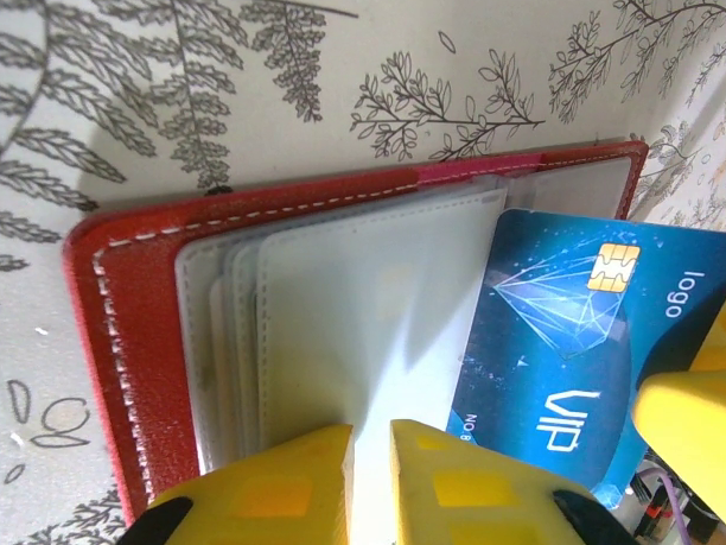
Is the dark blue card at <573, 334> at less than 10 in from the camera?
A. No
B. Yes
B
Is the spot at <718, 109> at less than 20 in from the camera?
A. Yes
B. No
A
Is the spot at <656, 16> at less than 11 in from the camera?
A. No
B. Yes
B
